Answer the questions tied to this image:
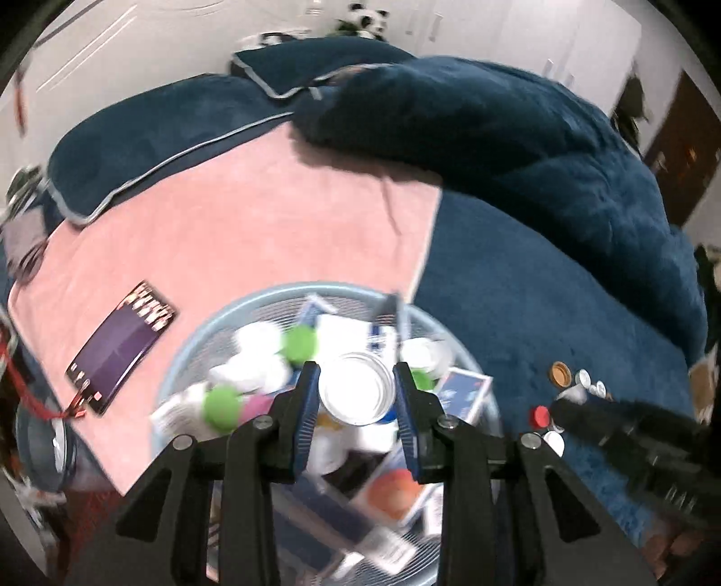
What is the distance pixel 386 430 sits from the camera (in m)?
0.172

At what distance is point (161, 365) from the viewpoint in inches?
8.73

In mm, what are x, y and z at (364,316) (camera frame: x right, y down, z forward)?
(4, 14, 233)

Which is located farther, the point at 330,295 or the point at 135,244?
the point at 135,244

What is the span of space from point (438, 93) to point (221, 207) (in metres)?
0.386

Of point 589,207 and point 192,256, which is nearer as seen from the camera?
point 192,256

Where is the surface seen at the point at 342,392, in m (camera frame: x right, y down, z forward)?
(-0.007, 0.037, 0.107)

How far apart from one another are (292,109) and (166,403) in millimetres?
745

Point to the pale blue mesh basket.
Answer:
[216, 324]

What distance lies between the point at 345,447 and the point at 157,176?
1.634 feet

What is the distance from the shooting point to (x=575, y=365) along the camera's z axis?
328 millimetres

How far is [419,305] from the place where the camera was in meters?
0.340

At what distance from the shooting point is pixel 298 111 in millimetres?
514

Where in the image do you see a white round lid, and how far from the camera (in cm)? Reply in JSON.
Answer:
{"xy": [357, 390], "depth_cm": 10.8}

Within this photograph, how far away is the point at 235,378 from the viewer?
6.31 inches

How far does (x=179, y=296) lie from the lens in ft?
0.882

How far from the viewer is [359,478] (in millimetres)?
146

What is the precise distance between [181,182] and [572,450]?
72.0 centimetres

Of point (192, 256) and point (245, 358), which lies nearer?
point (245, 358)
